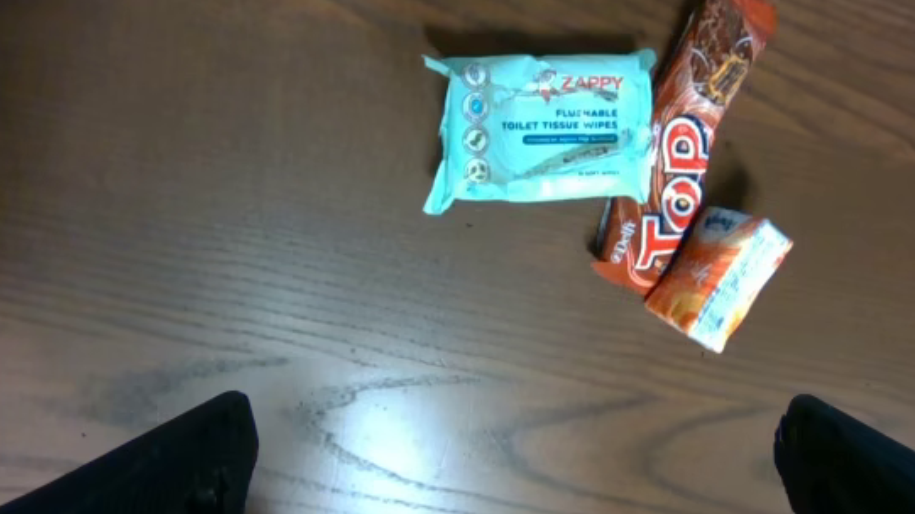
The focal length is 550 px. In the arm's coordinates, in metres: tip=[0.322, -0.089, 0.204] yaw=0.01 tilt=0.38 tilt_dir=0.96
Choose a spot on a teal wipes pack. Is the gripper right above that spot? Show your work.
Teal wipes pack: at (548, 114)
Going straight down, the gripper lands at: (422, 236)
Error right in the picture ≈ 0.061 m
Error up in the picture ≈ 0.065 m
Picture right, in the arm's axes = (cos(yaw), sin(yaw)) = (cos(0.01), sin(0.01)) = (1.000, 0.010)
Picture up, in the arm's axes = (-sin(yaw), cos(yaw)) = (-0.010, 1.000)
Move = error right * picture right + error up * picture up = 0.061 * (1.000, 0.010) + 0.065 * (-0.010, 1.000) = (0.060, 0.066) m
Goal = tip + move = (0.322, -0.089) + (0.060, 0.066) = (0.382, -0.023) m
Distance to move = sqrt(0.060^2 + 0.066^2) = 0.089 m
Lined up (within 0.02 m)? 0.089 >= 0.02, so no
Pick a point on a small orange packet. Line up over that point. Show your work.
Small orange packet: at (736, 247)
Going straight down, the gripper lands at: (422, 236)
Error right in the picture ≈ 0.157 m
Error up in the picture ≈ -0.002 m
Picture right, in the arm's axes = (cos(yaw), sin(yaw)) = (cos(0.01), sin(0.01)) = (1.000, 0.010)
Picture up, in the arm's axes = (-sin(yaw), cos(yaw)) = (-0.010, 1.000)
Move = error right * picture right + error up * picture up = 0.157 * (1.000, 0.010) + (-0.002) * (-0.010, 1.000) = (0.157, 0.000) m
Goal = tip + move = (0.322, -0.089) + (0.157, 0.000) = (0.479, -0.089) m
Distance to move = sqrt(0.157^2 + 0.000^2) = 0.157 m
Lined up already (within 0.02 m)? 0.157 >= 0.02, so no
